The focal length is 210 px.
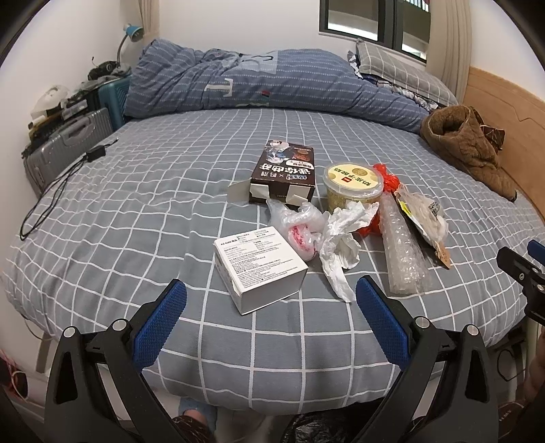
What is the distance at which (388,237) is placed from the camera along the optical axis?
0.720ft

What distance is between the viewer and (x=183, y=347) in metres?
0.160

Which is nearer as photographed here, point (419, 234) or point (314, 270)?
point (314, 270)

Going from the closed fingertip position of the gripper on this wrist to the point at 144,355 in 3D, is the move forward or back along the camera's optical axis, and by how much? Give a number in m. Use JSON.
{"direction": "back", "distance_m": 0.071}

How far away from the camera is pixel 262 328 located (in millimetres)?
179

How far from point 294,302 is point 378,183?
0.630 ft

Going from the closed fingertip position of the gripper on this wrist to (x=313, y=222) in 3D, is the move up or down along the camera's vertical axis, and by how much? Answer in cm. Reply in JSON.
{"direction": "up", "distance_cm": 3.6}

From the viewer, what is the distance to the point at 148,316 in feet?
0.237

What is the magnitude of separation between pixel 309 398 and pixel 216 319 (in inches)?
4.75

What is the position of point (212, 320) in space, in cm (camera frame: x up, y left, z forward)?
(-9.1, 5.5, 17.8)

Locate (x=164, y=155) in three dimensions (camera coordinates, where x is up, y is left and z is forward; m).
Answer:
(0.169, 0.263, 0.451)

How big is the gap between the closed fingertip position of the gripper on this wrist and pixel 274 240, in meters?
0.088

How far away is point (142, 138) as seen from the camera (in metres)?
0.574

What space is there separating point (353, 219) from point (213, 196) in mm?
221

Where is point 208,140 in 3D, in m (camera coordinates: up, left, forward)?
(0.229, 0.170, 0.528)

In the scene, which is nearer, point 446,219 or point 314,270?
point 314,270

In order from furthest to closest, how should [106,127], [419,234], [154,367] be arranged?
[106,127] → [419,234] → [154,367]

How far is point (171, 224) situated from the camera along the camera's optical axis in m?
0.272

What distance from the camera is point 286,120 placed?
0.695m

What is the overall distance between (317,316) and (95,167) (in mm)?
648

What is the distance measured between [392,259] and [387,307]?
0.149 meters

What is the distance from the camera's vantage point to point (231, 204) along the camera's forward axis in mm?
304

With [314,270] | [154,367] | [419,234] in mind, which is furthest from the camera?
[419,234]

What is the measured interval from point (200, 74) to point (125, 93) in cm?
39.8

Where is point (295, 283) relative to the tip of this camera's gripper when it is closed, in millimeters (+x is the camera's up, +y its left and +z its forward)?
(-23, -24, 67)

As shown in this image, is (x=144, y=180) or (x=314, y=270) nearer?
(x=314, y=270)

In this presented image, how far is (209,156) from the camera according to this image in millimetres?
438
